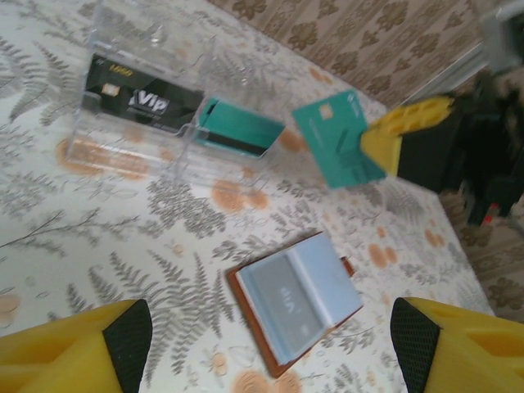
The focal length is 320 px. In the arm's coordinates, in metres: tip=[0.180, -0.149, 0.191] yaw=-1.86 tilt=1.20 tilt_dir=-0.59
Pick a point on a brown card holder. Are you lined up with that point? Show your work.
Brown card holder: pixel (275, 370)
Going straight down, the gripper lands at: (105, 381)
Offset right in the image: about 0.138 m
Offset up in the image: about 0.017 m
Image right, in the arm's axes = (cos(yaw), sin(yaw)) = (cos(-1.86), sin(-1.86)) = (-0.285, -0.958)
Image up, in the arm's axes = (-sin(yaw), cos(yaw)) = (0.958, -0.285)
Move = offset right * image right + offset up * image up = 0.138 * (-0.285, -0.958) + 0.017 * (0.958, -0.285) = (-0.023, -0.137) m
Goal = tip + move = (0.180, -0.149) + (-0.023, -0.137) = (0.157, -0.286) m
Length of the move = sqrt((-0.023)^2 + (-0.137)^2) = 0.139 m
Lined up (within 0.02 m)? 0.139 >= 0.02, so no
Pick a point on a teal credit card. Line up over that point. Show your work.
Teal credit card: pixel (332, 123)
Going straight down, the gripper lands at: (105, 381)
Offset right in the image: about 0.084 m
Offset up in the image: about 0.168 m
Image right, in the arm's axes = (cos(yaw), sin(yaw)) = (cos(-1.86), sin(-1.86)) = (-0.285, -0.958)
Image up, in the arm's axes = (-sin(yaw), cos(yaw)) = (0.958, -0.285)
Move = offset right * image right + offset up * image up = 0.084 * (-0.285, -0.958) + 0.168 * (0.958, -0.285) = (0.137, -0.128) m
Goal = tip + move = (0.180, -0.149) + (0.137, -0.128) = (0.317, -0.277) m
Length of the move = sqrt(0.137^2 + (-0.128)^2) = 0.187 m
Lined up already (within 0.02 m)? 0.187 >= 0.02, so no
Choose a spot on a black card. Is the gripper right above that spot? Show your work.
Black card: pixel (123, 92)
Going straight down, the gripper lands at: (105, 381)
Offset right in the image: about -0.058 m (measured parallel to the ground, though from here the point appears right of the landing spot)
Offset up in the image: about 0.203 m
Image right, in the arm's axes = (cos(yaw), sin(yaw)) = (cos(-1.86), sin(-1.86)) = (-0.285, -0.958)
Image up, in the arm's axes = (-sin(yaw), cos(yaw)) = (0.958, -0.285)
Move = offset right * image right + offset up * image up = -0.058 * (-0.285, -0.958) + 0.203 * (0.958, -0.285) = (0.211, -0.002) m
Goal = tip + move = (0.180, -0.149) + (0.211, -0.002) = (0.391, -0.151) m
Length of the move = sqrt(0.211^2 + (-0.002)^2) = 0.211 m
Lined up (within 0.02 m)? 0.211 >= 0.02, so no
